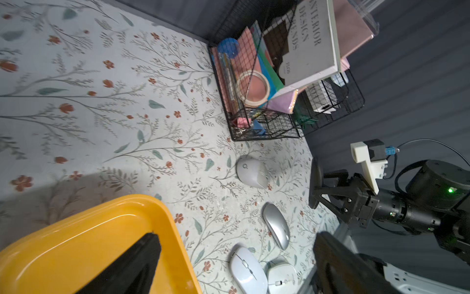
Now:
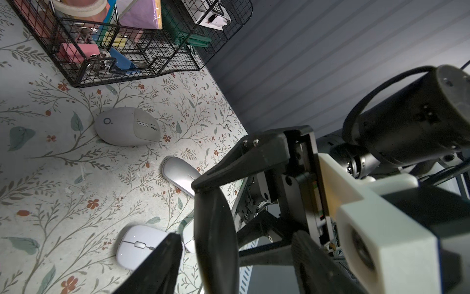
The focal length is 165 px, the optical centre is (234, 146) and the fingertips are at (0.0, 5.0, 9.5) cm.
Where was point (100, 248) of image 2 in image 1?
[223, 251]
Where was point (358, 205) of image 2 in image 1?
out of view
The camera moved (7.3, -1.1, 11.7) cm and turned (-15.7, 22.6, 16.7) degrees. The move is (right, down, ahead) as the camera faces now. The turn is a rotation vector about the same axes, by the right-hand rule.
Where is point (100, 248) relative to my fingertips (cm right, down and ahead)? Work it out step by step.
In image 1: (223, 251)
Lens distortion: small
With the camera's turn undone = (223, 251) rotated by (15.7, -22.6, -16.7) degrees = (183, 209)
Parallax in x = 183 - 100 = 83 px
Pixels from centre = 183 - 234 = -51 px
Depth = (focal length × move right - pixels from centre × move ahead) / parallax = (165 × 7.3 - (-51) × 11.7) / 83 = (1204.5 - (-596.7)) / 83 = 1801.2 / 83 = 21.7 cm
Right of the camera ≈ -17.7 cm
Down from the camera ≈ 12.5 cm
From the fingertips = (right, down, depth) - fingertips = (-17.7, 12.5, 21.7) - (0.0, 5.0, 9.5) = (-17.7, 7.5, 12.2) cm
Between the fingers? no
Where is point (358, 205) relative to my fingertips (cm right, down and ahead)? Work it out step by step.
In image 1: out of view, so can't triangulate
Depth by eye ≈ 7.9 cm
Right of the camera ≈ 6.0 cm
Down from the camera ≈ 2.6 cm
From the fingertips = (right, down, depth) - fingertips = (6.0, 2.6, 7.9) - (0.0, 5.0, 9.5) = (6.0, -2.4, -1.6) cm
Between the fingers? no
